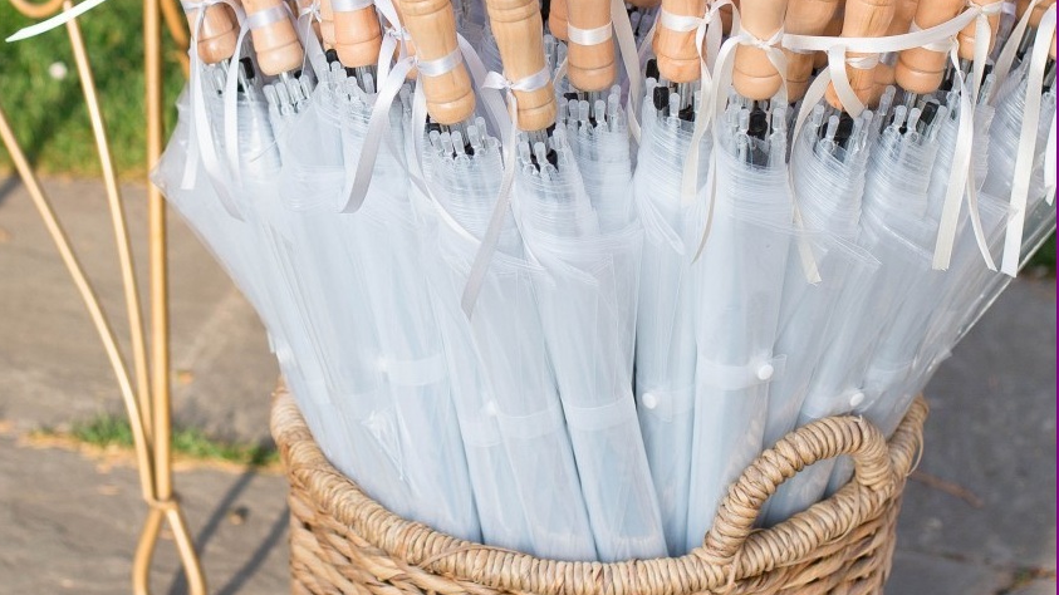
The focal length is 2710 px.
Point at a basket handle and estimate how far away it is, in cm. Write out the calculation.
Location: (789, 466)
Edge pixels: (702, 542), (876, 429)
Apparent size = √((876 - 702)² + (542 - 429)²) = 207 px
True size ≈ 11.9 cm
Distance = focal length × true size / apparent size = 2710 × 11.9 / 207 = 155.8 cm
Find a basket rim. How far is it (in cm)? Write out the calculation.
Location: (629, 576)
Edge pixels: (323, 509), (883, 509)
Apparent size = 883 - 323 = 560 px
True size ≈ 32.5 cm
Distance = focal length × true size / apparent size = 2710 × 32.5 / 560 = 157.3 cm
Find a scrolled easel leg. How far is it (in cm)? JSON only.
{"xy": [142, 355], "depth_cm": 220.3}
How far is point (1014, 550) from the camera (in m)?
2.24
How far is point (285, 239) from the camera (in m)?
1.57
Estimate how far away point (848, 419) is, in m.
1.58
